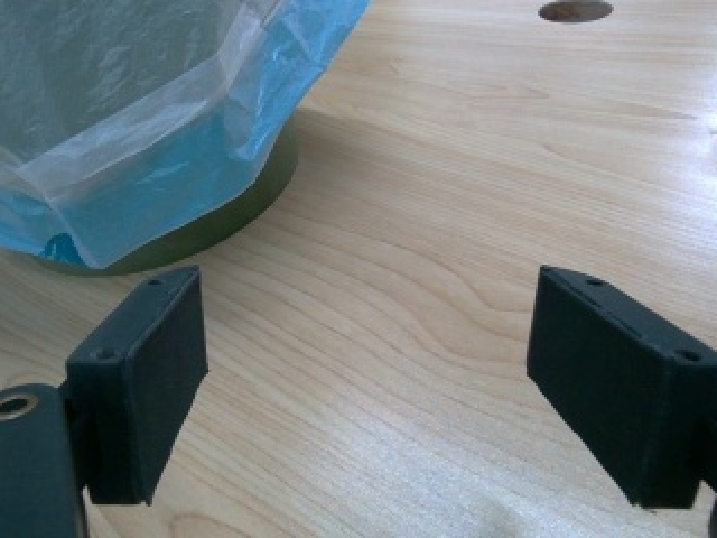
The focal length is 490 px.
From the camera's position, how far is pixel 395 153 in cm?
26.3

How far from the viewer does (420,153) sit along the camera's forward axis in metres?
0.260

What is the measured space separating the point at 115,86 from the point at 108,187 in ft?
0.091

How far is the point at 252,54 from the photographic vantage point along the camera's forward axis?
14.5 cm

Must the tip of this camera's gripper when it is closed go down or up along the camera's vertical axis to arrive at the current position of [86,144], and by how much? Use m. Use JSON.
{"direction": "up", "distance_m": 0.041}

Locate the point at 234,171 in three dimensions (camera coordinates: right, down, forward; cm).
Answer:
(-3.8, -3.0, 14.5)

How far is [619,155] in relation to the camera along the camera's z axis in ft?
0.781

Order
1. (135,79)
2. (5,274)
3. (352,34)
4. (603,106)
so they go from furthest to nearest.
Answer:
(352,34), (603,106), (5,274), (135,79)

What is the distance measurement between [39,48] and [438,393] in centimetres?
15.0

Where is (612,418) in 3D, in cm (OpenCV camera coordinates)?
(4.0, 2.4, 8.1)

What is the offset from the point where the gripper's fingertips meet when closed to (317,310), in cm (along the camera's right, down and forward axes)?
(-1.7, 1.0, 7.9)

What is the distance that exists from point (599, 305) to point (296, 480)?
0.333 feet

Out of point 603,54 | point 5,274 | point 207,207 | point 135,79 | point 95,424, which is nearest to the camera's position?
point 95,424

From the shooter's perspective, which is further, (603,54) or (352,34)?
(352,34)

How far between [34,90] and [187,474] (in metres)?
0.119

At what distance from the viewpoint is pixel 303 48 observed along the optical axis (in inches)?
6.52

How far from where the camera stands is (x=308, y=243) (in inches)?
8.65

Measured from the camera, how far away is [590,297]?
88 millimetres

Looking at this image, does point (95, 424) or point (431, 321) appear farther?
point (431, 321)

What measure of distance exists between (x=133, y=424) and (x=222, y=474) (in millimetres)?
92

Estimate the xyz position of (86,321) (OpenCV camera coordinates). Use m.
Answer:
(-0.116, 0.023, 0.200)

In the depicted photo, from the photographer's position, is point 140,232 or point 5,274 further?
point 5,274

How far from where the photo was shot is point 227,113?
0.450 feet

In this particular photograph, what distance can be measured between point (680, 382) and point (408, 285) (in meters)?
0.128

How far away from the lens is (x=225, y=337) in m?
0.186

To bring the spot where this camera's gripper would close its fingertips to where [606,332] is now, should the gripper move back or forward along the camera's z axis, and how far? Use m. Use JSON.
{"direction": "back", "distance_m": 0.031}

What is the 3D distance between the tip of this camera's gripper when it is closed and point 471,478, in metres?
0.068
